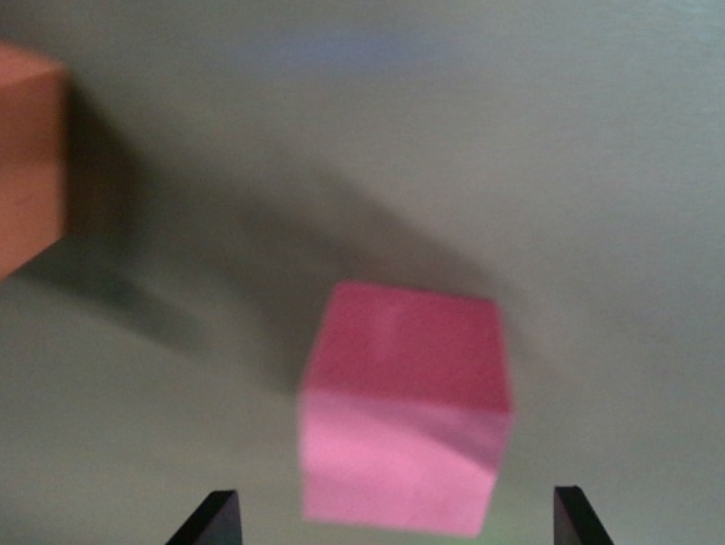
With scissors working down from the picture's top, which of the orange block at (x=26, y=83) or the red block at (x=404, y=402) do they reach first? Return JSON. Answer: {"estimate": "the orange block"}
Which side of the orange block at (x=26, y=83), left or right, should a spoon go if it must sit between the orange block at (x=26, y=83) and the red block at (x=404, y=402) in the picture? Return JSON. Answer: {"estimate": "right"}
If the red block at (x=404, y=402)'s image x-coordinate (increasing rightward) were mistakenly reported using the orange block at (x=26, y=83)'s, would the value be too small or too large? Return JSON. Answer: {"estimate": "too small"}
